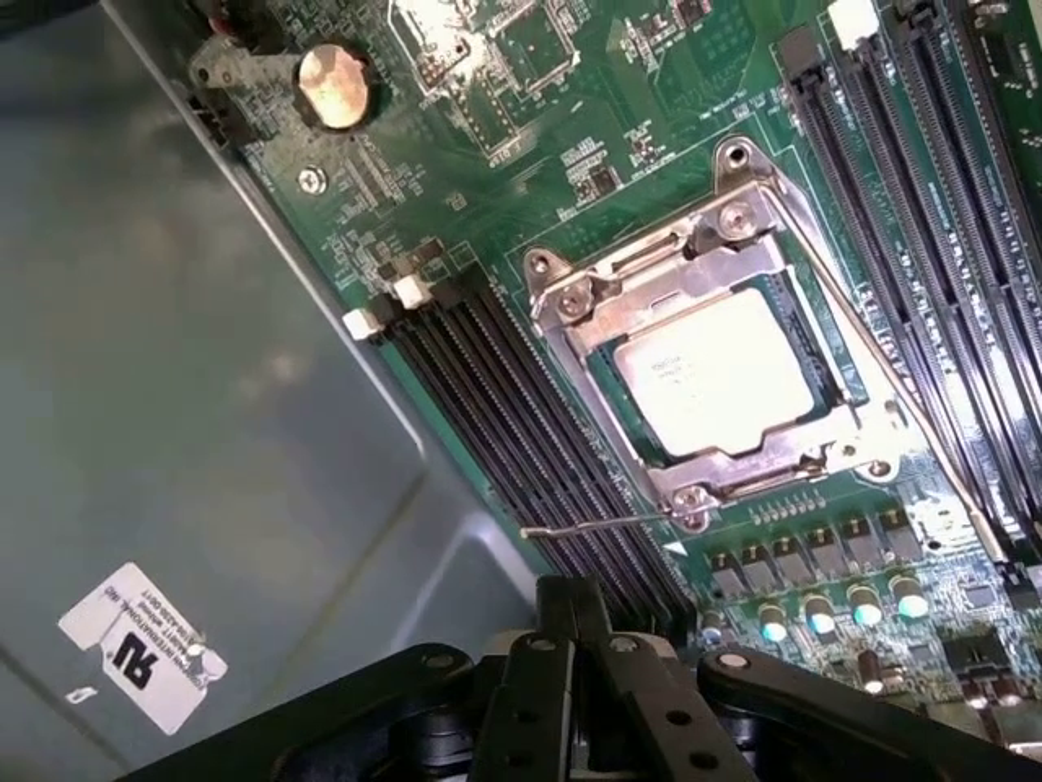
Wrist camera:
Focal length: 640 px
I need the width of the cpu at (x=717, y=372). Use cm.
about 4.3 cm

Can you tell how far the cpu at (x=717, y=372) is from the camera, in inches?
about 6.7 in

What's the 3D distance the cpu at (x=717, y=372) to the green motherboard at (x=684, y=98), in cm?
about 6.8 cm

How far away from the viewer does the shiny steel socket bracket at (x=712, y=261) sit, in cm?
about 15.7 cm

